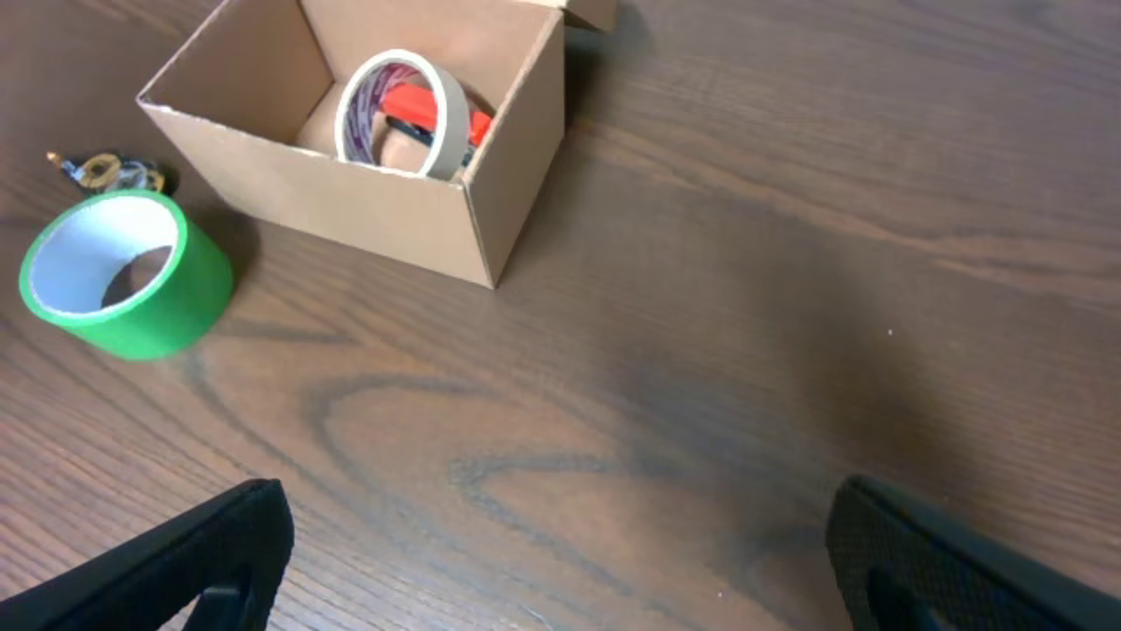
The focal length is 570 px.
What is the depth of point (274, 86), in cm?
37.6
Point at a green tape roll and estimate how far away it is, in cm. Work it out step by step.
Position in the image: (126, 221)
Opposite edges: (93, 344), (168, 198)
Apparent size = sqrt((168 - 93)**2 + (344 - 198)**2) = 164 px
True size ~ 9.0 cm
Distance from the camera = focal length * true size / apparent size = 570 * 9.0 / 164 = 31.3 cm
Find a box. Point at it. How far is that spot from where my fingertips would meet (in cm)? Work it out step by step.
Where the fingertips would meet: pixel (554, 522), depth ~ 9.5 cm
Box: pixel (242, 95), depth ~ 35.5 cm
Forward = object depth - fingertip depth = 35.5 - 9.5 = 26.0 cm
Right of the fingertips ~ -19.7 cm
Down from the fingertips ~ -17.2 cm
Distance = sqrt(forward**2 + right**2 + down**2) = sqrt(26.0**2 + (-19.7)**2 + (-17.2)**2) = 36.9 cm
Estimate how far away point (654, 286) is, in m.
0.347
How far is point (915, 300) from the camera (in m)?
0.338
